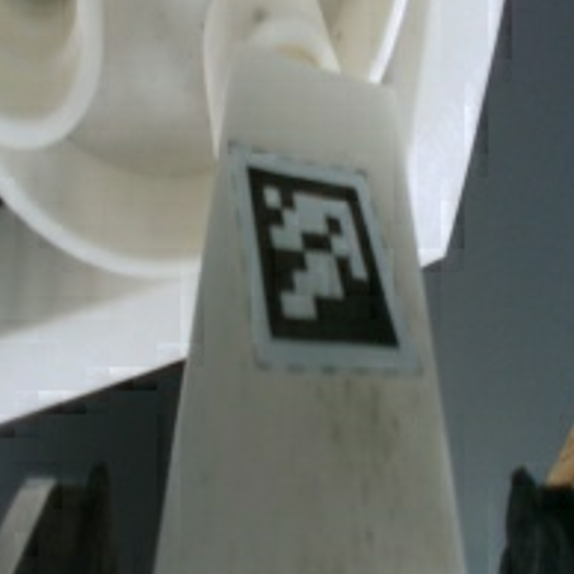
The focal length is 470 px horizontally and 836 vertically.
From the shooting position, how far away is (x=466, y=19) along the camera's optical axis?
11.1 cm

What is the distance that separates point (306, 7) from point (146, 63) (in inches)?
1.69

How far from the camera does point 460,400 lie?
0.258m

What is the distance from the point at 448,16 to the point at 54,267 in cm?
10.7

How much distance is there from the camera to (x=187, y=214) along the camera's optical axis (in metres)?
0.128

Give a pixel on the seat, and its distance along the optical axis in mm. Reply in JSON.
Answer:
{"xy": [63, 119], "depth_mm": 98}

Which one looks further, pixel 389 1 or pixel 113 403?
pixel 113 403

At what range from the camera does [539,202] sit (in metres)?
0.199

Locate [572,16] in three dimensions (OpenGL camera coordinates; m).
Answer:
(0.097, 0.052, -0.159)

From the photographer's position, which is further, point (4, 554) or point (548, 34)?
point (548, 34)

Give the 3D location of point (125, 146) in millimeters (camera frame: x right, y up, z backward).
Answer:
(-44, 21, -126)

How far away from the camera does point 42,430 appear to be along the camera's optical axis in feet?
0.607

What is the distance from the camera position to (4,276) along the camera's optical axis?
126mm

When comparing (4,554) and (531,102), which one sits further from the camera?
(531,102)

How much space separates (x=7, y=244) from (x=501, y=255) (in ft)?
0.624

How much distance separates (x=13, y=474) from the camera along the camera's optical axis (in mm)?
193

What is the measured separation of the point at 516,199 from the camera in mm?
195

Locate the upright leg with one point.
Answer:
(315, 267)

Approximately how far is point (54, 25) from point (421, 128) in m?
0.092
